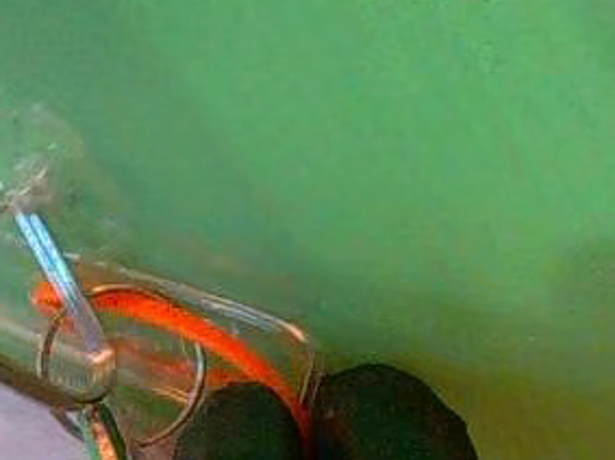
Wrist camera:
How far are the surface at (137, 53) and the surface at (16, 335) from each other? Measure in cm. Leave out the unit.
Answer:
5.4
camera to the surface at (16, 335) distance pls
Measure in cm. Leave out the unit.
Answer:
12.0
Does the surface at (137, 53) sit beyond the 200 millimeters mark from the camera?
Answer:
No
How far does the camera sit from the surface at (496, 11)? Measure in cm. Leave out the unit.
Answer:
6.9
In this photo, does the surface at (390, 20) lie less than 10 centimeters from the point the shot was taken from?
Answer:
Yes
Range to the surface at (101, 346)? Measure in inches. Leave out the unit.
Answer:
4.3
